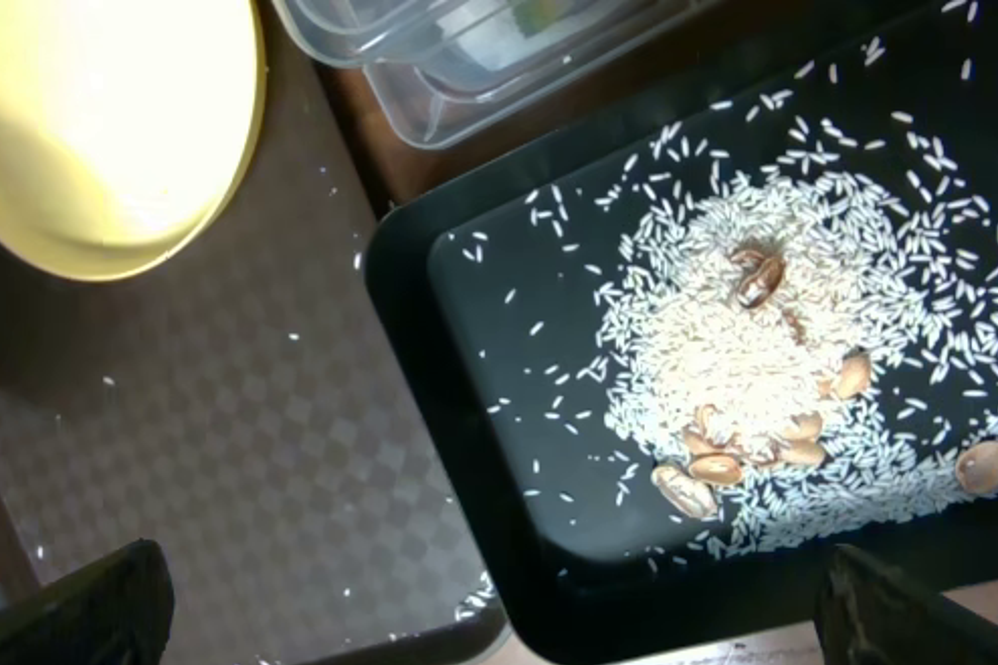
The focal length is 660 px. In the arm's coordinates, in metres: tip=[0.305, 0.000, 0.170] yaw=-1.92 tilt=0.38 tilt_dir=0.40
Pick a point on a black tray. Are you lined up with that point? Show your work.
Black tray: pixel (453, 364)
Going straight down, the gripper lands at: (605, 383)
Error right in the image ≈ -0.064 m
Error up in the image ≈ 0.006 m
Image right, in the arm's axes = (cos(yaw), sin(yaw)) = (cos(-1.92), sin(-1.92)) = (-0.342, -0.940)
Image up, in the arm's axes = (-sin(yaw), cos(yaw)) = (0.940, -0.342)
Move = error right * image right + error up * image up = -0.064 * (-0.342, -0.940) + 0.006 * (0.940, -0.342) = (0.028, 0.058) m
New position = tip + move = (0.305, 0.000) + (0.028, 0.058) = (0.333, 0.058) m
Length of the move = sqrt(0.028^2 + 0.058^2) = 0.064 m
Lined up (within 0.02 m)? 0.064 >= 0.02, so no
